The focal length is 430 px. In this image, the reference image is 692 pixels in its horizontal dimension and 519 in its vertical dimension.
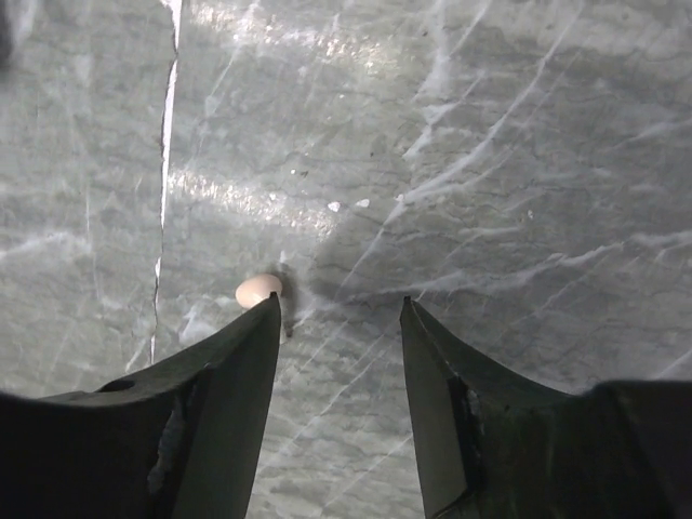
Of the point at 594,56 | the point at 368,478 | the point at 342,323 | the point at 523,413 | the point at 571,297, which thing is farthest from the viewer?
the point at 368,478

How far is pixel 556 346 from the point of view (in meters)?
0.152

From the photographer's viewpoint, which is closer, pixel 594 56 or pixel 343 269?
pixel 594 56

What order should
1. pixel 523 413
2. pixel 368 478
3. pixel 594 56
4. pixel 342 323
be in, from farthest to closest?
pixel 368 478
pixel 342 323
pixel 594 56
pixel 523 413

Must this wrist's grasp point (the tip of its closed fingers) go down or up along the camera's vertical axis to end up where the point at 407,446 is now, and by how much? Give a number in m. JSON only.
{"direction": "down", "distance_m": 0.063}

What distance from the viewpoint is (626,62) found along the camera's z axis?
4.67 inches

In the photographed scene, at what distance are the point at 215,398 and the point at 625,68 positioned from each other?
13.7 cm

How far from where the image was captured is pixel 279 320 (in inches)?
5.98

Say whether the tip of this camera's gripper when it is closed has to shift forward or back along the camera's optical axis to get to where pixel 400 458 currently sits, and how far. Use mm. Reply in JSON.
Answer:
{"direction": "forward", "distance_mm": 36}

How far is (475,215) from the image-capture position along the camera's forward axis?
0.469 feet

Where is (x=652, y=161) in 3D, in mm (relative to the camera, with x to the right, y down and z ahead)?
(89, -28, 125)

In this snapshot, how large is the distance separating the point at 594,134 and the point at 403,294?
0.081 metres

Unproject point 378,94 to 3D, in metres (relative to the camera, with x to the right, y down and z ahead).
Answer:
(0.008, -0.053, 0.137)

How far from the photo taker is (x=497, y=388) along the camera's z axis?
0.244 ft

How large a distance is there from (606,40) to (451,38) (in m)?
0.043

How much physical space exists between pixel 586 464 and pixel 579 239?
116 millimetres

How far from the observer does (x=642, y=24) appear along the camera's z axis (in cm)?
11.5

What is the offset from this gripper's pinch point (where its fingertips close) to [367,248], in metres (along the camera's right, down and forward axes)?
(0.010, -0.022, 0.007)

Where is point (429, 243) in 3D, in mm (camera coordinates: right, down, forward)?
(27, -5, 150)

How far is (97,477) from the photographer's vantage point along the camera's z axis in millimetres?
52

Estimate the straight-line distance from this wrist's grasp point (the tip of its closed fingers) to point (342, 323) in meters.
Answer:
0.022

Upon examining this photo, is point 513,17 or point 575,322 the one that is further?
point 575,322

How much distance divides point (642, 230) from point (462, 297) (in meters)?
0.060

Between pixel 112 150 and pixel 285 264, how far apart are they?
0.083 meters

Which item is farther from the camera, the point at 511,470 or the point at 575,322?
the point at 575,322

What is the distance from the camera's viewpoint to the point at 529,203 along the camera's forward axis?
138 millimetres

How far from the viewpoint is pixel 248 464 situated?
10.9 cm
